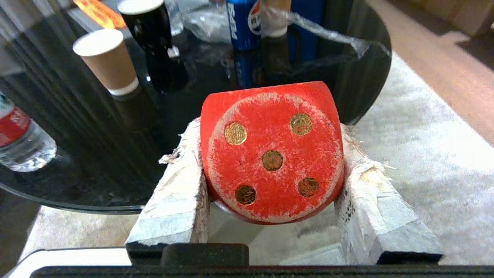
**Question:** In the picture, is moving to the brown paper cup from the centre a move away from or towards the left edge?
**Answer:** towards

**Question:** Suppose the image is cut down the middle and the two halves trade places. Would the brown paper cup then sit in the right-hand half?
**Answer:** yes

